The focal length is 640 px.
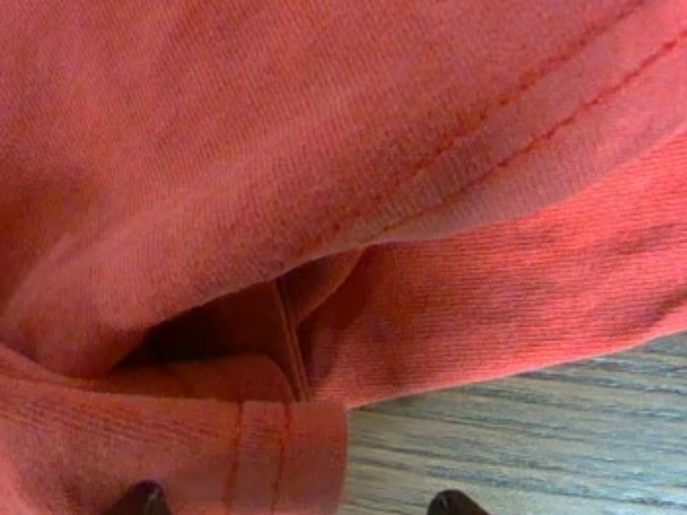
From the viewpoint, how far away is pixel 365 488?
12.3 cm

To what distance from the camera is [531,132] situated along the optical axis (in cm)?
8.3

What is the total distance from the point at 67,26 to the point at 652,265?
101mm

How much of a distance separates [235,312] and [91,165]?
3.4cm

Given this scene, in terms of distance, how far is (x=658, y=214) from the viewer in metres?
0.100

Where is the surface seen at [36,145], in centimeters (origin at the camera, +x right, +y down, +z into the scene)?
(-5.2, -1.9, 10.4)

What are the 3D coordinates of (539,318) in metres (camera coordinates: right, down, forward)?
(0.032, 0.010, 0.106)

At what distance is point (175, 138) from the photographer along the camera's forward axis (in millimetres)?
97

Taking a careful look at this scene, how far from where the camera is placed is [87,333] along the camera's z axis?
0.310 ft

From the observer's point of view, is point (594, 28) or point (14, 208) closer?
point (594, 28)

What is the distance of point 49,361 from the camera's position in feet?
0.320

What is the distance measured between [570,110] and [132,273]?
63 millimetres

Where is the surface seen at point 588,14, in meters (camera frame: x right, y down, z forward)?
(0.030, -0.030, 0.083)

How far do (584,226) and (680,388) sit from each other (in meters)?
0.036

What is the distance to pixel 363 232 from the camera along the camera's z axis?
0.087 meters

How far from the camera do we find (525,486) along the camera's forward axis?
11.8 cm

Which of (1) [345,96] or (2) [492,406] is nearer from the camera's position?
(1) [345,96]

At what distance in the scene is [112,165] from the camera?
0.101 m

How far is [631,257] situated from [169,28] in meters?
0.080

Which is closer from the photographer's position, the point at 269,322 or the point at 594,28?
the point at 594,28

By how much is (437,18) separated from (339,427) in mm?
57
